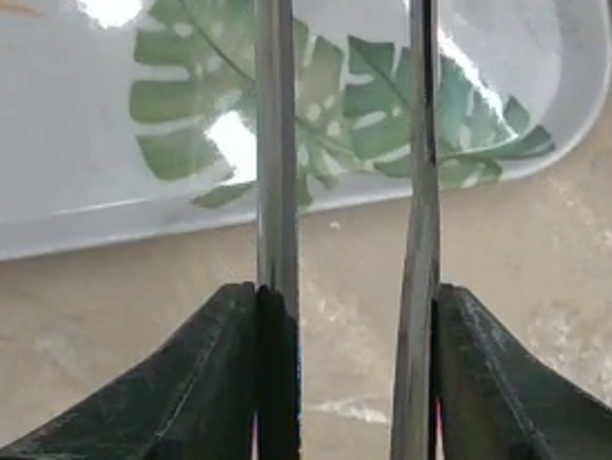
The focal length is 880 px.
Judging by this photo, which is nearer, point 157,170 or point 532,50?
point 157,170

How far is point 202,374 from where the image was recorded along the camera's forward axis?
0.343 feet

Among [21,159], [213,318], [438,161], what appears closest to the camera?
[213,318]

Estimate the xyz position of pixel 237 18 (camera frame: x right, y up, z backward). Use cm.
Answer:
(-2.1, 6.6, -27.6)

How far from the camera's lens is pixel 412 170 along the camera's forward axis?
285 millimetres

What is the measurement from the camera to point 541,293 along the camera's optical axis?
0.296 meters

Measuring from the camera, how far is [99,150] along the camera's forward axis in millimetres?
268

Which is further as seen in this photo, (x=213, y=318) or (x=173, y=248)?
(x=173, y=248)

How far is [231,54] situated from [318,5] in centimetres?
3.3

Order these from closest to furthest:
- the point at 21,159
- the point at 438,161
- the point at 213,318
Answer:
the point at 213,318 < the point at 21,159 < the point at 438,161

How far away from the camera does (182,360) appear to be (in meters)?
0.109

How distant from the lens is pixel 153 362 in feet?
0.359

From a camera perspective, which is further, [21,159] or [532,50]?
[532,50]

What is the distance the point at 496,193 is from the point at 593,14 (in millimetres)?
68

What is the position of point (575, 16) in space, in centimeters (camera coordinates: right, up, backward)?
(9.1, 7.2, -29.1)

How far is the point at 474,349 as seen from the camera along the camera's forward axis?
113mm

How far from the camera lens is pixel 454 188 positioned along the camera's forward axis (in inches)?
11.49

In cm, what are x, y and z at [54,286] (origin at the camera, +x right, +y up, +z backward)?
(-7.5, -1.7, -27.0)

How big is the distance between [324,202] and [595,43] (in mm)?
106

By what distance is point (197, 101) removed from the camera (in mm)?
274

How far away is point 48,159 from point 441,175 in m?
0.122

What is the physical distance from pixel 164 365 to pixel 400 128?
0.621 ft

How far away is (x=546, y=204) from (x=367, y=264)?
0.066 meters
